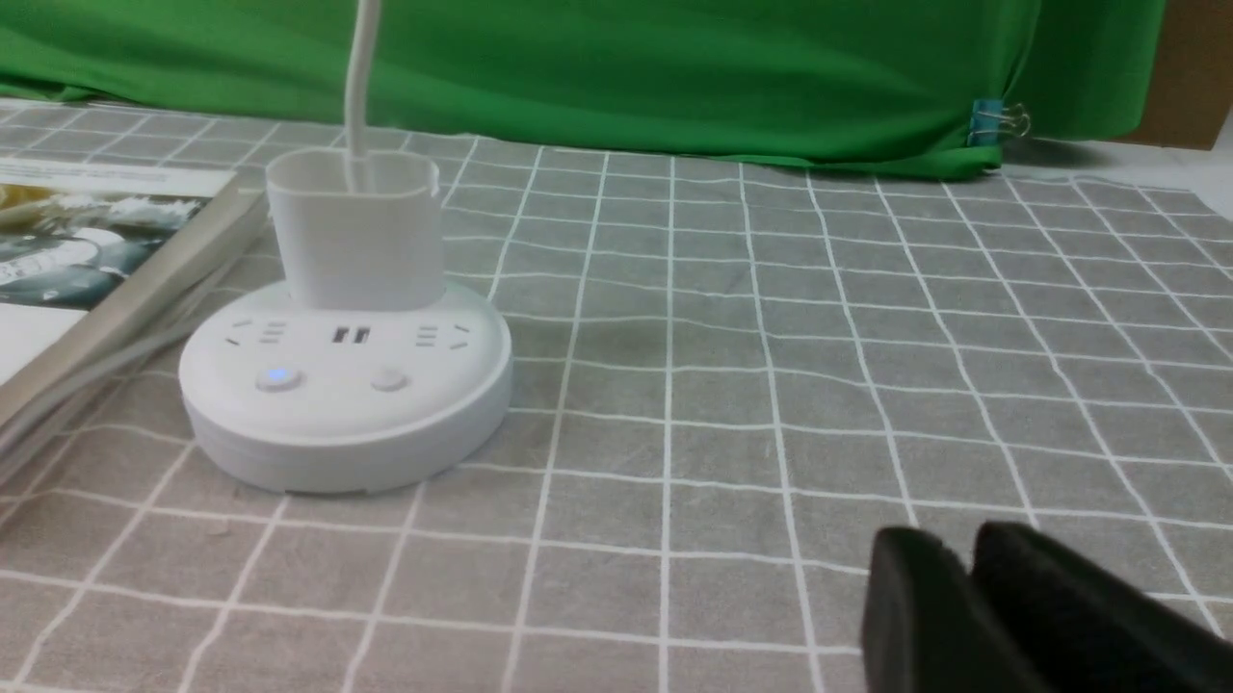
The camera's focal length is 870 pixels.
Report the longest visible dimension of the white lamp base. About 12.8cm.
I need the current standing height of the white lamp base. About 3.1cm.
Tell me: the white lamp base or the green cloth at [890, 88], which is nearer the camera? The white lamp base.
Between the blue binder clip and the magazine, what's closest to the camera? The magazine.
